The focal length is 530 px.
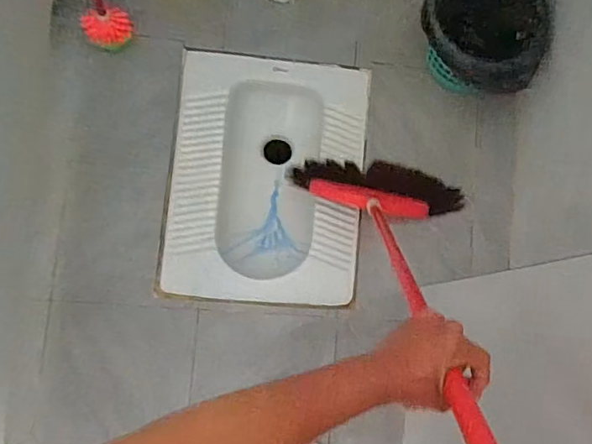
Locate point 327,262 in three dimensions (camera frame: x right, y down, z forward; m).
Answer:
(0.083, 0.099, 1.291)

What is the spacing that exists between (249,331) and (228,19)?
29.83 inches

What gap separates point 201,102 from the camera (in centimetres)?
133.6

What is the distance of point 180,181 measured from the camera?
1.32 m

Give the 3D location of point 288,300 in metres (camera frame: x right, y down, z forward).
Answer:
(-0.012, 0.191, 1.301)

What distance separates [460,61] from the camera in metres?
1.20

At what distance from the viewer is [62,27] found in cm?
128.5

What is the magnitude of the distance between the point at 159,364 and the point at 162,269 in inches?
8.67

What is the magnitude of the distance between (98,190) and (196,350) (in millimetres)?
436

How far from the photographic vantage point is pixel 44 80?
50.92 inches

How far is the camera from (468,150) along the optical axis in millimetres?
1247

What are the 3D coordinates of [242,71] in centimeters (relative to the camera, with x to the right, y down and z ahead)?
(-12.7, -38.2, 142.8)

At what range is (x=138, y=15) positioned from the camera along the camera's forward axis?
1305 millimetres

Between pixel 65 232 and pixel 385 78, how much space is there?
82.6 cm

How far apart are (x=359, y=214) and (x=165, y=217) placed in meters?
0.45

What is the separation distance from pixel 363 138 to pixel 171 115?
473mm

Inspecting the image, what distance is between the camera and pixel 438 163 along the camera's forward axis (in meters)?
1.27

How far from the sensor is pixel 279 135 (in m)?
1.50
